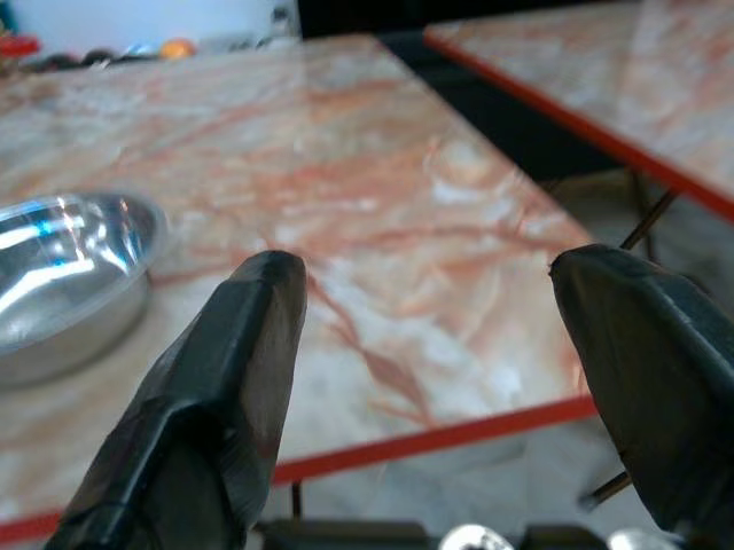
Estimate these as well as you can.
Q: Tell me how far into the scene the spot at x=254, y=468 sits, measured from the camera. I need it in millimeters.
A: 63 mm
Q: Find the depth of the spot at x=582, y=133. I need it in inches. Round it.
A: 17 in
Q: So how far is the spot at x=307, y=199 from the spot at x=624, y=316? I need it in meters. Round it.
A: 0.29 m
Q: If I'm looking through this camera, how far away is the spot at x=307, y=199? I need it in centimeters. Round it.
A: 34 cm
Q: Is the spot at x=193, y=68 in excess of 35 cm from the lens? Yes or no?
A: yes
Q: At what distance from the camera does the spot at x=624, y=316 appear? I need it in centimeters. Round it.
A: 7 cm
